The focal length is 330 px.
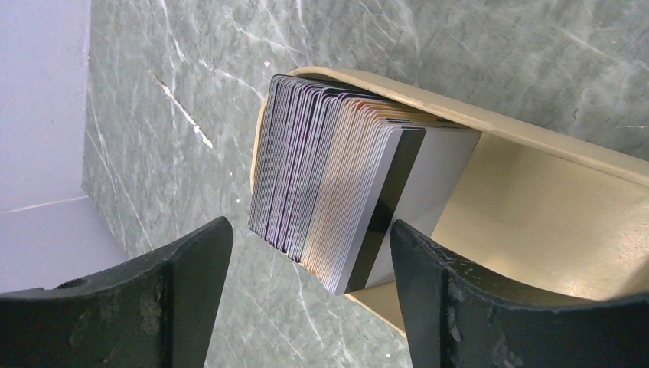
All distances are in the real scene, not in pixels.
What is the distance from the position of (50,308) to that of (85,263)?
50.2cm

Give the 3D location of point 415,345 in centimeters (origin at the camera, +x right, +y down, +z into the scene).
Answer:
(3.1, 5.4, 11.1)

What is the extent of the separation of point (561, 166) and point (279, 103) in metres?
0.120

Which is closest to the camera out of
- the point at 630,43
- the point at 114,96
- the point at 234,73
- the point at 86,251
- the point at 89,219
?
the point at 630,43

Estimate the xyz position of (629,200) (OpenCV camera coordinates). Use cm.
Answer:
(11.8, 0.6, 12.6)

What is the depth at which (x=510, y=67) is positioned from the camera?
5.43 inches

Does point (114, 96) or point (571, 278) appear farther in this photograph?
point (114, 96)

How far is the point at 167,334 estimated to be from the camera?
89 millimetres

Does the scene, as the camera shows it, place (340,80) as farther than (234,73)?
No

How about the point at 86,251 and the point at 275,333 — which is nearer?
the point at 275,333

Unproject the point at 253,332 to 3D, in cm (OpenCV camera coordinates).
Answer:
(-6.6, 13.8, 31.1)

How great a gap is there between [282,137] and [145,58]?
0.240m

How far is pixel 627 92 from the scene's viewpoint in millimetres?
119

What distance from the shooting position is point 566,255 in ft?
0.468

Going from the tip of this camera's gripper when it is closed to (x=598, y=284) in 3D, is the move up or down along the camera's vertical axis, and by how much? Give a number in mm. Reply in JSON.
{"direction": "down", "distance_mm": 24}

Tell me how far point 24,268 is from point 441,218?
516mm

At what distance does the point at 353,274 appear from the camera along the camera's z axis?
0.148m

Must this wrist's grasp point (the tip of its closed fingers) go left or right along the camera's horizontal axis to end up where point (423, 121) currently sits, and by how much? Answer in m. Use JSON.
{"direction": "right", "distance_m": 0.044}

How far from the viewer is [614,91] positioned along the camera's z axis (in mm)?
121

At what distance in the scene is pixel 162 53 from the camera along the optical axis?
0.286 m

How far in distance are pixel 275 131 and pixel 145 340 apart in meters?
0.093

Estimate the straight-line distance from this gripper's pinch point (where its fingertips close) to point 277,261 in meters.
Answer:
0.126

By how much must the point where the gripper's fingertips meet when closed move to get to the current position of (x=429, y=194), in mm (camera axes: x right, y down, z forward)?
(54, -14, 1)

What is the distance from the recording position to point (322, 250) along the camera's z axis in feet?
0.484

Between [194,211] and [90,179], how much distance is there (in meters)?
0.259

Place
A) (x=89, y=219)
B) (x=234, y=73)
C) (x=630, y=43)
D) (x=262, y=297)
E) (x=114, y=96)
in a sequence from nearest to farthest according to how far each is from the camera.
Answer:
1. (x=630, y=43)
2. (x=234, y=73)
3. (x=262, y=297)
4. (x=114, y=96)
5. (x=89, y=219)

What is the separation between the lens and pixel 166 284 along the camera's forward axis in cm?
8.8
